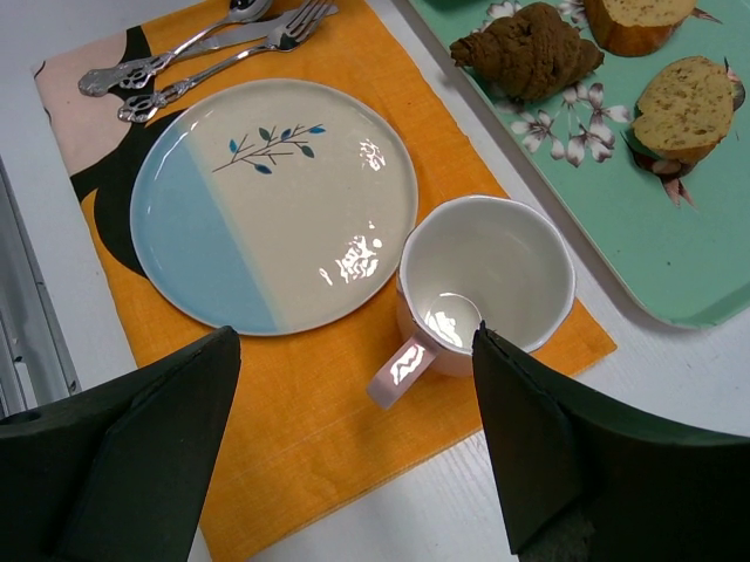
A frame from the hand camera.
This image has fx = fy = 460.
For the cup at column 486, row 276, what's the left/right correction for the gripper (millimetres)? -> Right by 71 mm.
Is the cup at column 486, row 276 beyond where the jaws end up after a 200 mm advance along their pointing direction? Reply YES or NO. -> NO.
